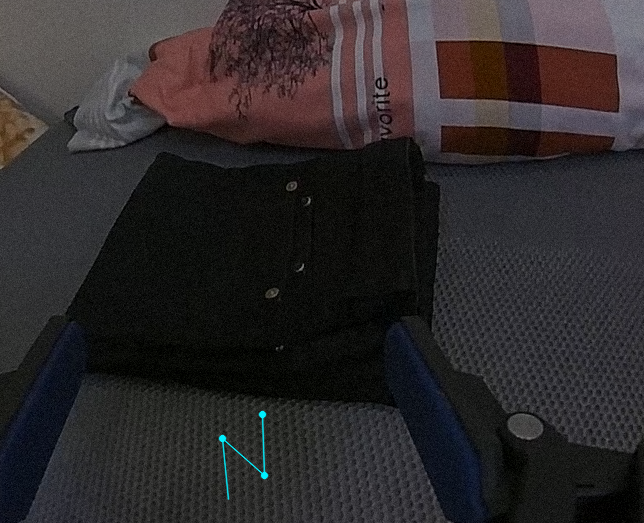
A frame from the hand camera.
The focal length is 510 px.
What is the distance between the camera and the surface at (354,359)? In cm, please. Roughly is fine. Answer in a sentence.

The surface at (354,359) appears at a camera distance of 30 cm.

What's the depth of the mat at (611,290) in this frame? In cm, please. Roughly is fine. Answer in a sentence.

The camera depth at the mat at (611,290) is 33 cm.

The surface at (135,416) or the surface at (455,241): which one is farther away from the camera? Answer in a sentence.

Comparing how far the surface at (135,416) and the surface at (455,241) are from the camera, the farther is the surface at (455,241).

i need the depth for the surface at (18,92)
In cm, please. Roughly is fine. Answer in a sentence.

In camera coordinates, the surface at (18,92) has a depth of 79 cm.

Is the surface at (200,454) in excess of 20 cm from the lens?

Yes.

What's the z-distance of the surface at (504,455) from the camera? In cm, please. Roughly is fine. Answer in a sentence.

From the lens, the surface at (504,455) is about 8 cm away.

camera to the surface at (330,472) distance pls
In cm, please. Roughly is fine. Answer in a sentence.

The surface at (330,472) sits 28 cm from the camera.

